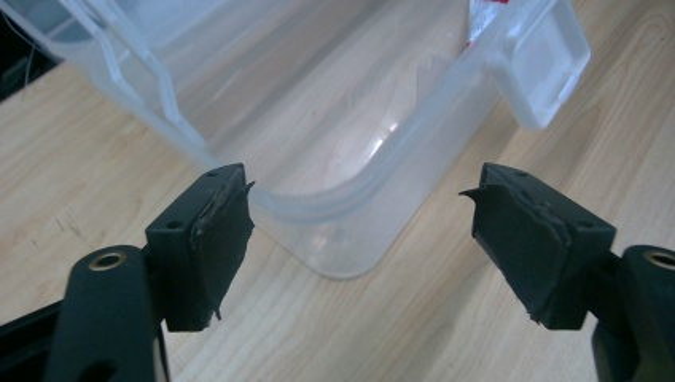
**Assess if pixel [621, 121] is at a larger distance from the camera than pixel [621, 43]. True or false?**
False

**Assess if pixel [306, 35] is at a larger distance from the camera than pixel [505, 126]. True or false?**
True

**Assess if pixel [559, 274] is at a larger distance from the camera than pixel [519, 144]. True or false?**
False

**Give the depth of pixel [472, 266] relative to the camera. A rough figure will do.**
About 20 centimetres.

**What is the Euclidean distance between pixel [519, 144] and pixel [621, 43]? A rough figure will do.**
It's about 13 centimetres.

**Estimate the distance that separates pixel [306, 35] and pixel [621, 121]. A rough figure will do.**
The distance is about 27 centimetres.

